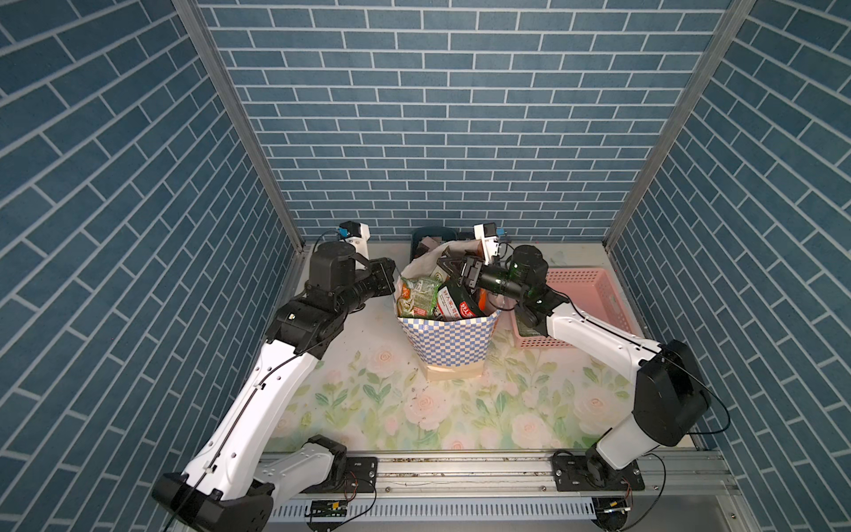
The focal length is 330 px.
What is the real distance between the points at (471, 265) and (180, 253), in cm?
62.3
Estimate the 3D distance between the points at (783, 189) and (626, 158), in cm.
43.0
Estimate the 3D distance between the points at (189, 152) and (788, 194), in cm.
124.4
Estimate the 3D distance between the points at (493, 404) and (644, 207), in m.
0.80
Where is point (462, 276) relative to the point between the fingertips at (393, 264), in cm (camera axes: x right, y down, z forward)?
14.6, 2.7, -1.3
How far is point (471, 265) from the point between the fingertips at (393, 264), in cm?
16.5
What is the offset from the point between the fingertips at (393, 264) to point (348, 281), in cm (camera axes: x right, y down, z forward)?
-4.3, 3.1, -18.7
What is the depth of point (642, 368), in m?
0.46
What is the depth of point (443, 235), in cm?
122.2
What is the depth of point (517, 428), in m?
0.82
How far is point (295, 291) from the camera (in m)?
1.10
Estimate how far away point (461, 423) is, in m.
0.83
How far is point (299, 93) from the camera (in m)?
0.87
